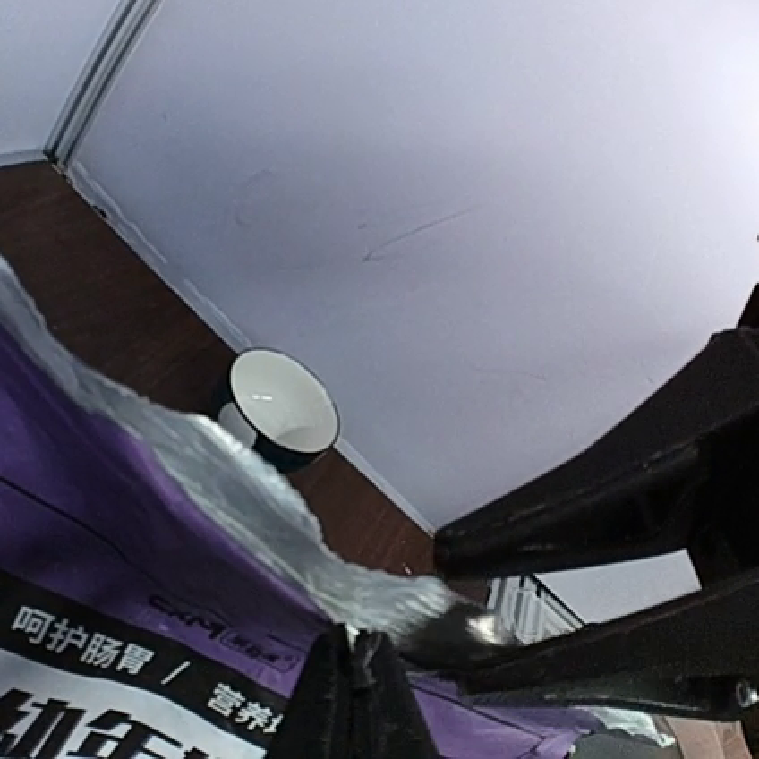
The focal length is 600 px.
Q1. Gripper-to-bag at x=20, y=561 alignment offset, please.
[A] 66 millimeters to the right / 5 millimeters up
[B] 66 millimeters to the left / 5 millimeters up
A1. [B]

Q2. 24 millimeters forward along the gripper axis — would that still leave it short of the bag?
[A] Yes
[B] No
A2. [B]

